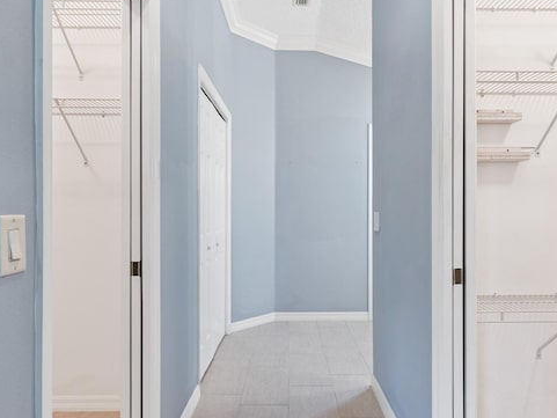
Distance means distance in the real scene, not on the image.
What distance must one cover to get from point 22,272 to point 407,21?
1933mm

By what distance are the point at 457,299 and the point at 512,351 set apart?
715 millimetres

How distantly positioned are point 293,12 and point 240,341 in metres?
3.26

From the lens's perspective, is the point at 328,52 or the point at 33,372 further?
the point at 328,52

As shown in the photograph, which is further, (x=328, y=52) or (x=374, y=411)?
(x=328, y=52)

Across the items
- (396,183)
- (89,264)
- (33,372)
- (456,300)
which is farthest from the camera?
(89,264)

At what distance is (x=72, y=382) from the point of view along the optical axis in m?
2.50

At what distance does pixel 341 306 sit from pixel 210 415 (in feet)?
8.24

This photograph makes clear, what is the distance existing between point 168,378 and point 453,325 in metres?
1.31

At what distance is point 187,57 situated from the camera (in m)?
2.37

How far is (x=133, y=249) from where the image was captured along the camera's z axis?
1751 millimetres

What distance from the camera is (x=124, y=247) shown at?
69.1 inches

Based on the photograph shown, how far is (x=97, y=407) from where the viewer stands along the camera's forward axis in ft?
8.19

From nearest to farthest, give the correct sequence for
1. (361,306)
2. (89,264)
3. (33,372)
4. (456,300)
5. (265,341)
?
(33,372), (456,300), (89,264), (265,341), (361,306)

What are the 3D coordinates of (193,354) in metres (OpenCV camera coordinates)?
(-0.51, 0.89, 2.49)

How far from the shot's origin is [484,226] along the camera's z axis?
200 cm

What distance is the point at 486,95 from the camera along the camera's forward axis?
2025mm

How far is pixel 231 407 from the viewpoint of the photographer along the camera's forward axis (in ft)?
8.15

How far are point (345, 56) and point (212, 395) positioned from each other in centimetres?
383

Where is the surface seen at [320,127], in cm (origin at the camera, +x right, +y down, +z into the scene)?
(48, -93, 473)

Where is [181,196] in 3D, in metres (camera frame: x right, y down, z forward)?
(-0.52, -0.07, 2.24)

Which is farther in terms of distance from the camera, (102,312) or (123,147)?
(102,312)

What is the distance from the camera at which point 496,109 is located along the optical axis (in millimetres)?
2022
